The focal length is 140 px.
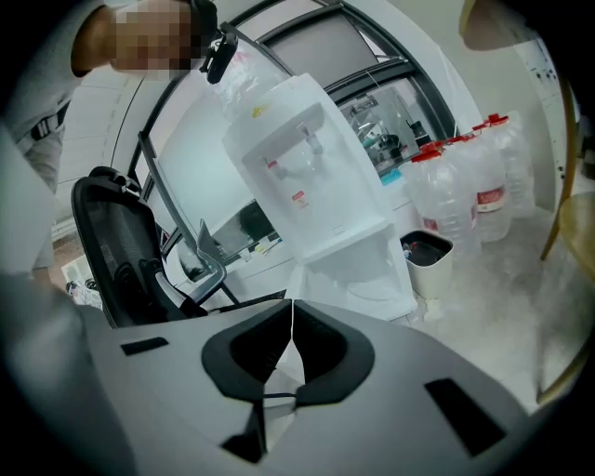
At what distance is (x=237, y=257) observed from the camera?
1318 millimetres

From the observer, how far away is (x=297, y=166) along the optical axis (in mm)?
346

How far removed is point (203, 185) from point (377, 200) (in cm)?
146.3

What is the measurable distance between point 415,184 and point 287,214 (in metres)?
0.525

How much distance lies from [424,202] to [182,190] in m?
1.974

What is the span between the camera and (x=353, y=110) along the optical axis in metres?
0.788

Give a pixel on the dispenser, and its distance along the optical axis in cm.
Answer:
[306,167], 34.3 cm

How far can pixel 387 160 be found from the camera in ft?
3.176

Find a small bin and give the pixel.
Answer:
(429, 257)

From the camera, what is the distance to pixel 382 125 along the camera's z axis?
85.6 cm

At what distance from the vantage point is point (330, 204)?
0.363m

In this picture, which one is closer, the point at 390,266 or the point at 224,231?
the point at 390,266

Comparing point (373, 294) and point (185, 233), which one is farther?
point (185, 233)

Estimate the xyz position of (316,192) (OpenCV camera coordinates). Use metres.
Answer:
(0.054, -0.108, 0.360)

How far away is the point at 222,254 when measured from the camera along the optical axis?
157.4 cm

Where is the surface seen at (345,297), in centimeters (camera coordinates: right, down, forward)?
(21.1, 27.0, 55.5)

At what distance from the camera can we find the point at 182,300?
17.25 inches

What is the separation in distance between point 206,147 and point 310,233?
132.5 centimetres

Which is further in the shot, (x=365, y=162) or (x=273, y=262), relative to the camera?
(x=273, y=262)
